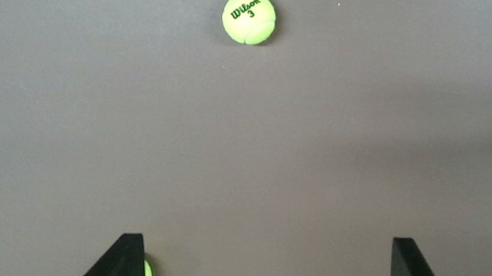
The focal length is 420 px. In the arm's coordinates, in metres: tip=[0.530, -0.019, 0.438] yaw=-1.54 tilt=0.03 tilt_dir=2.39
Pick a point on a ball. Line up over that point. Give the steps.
Ball: at (249, 16)
Going straight down, the gripper lands at: (295, 110)
Gap right in the image ≈ -0.053 m
Gap up in the image ≈ 0.129 m
Image right, in the arm's axes = (cos(yaw), sin(yaw)) = (cos(-1.54), sin(-1.54)) = (0.031, -1.000)
Image up, in the arm's axes = (-sin(yaw), cos(yaw)) = (1.000, 0.031)
Move = gap right × image right + gap up × image up = -0.053 × (0.031, -1.000) + 0.129 × (1.000, 0.031) = (0.127, 0.057) m
New position = tip + move = (0.530, -0.019) + (0.127, 0.057) = (0.657, 0.038) m
Length of the move = √(0.127² + 0.057²) = 0.139 m
Lined up already (within 0.02 m)? 0.139 ≥ 0.02, so no
